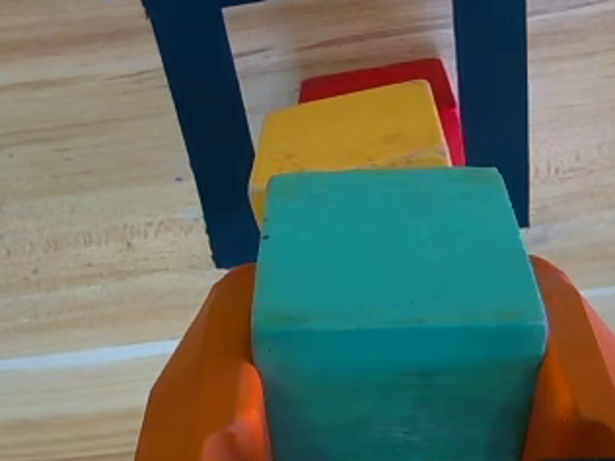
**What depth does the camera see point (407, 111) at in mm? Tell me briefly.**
Point (407, 111) sits about 160 mm away.

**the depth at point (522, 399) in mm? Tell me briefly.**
Roughly 112 mm from the viewpoint.

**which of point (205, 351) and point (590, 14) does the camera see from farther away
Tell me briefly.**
Point (590, 14) is further.

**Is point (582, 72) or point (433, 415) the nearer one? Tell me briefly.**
Pretty sure it's point (433, 415).

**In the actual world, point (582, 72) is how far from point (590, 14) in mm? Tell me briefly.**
Approximately 17 mm.

